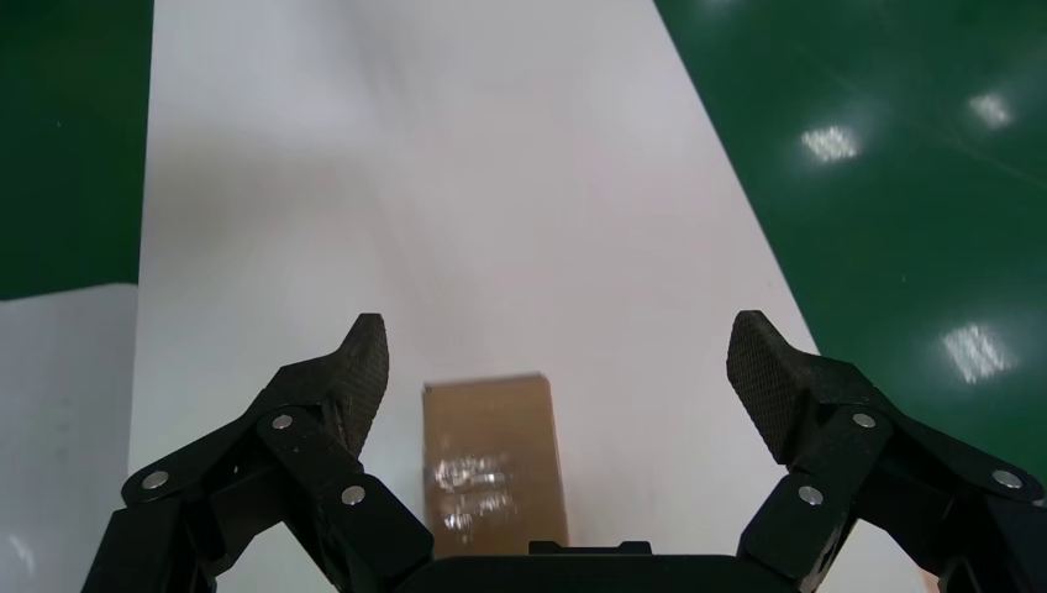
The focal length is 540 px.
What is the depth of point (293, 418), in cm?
9.9
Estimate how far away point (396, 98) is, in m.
0.56
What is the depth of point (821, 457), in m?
0.09
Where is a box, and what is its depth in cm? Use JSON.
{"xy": [489, 456], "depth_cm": 20.2}
